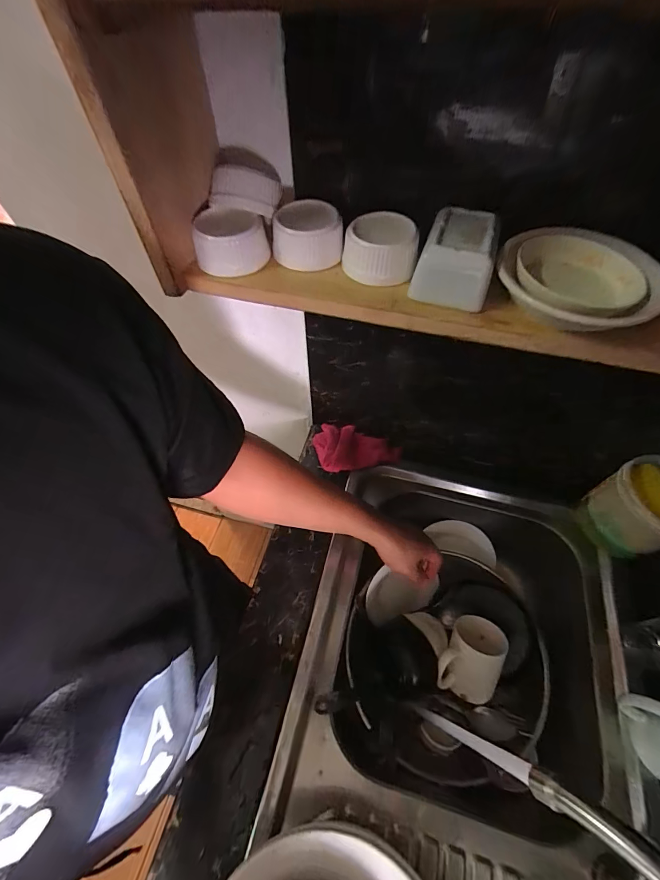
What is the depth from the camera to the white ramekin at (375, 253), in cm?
31.9
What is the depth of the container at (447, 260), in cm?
30.5
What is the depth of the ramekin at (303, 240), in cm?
33.4
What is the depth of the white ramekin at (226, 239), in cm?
32.8
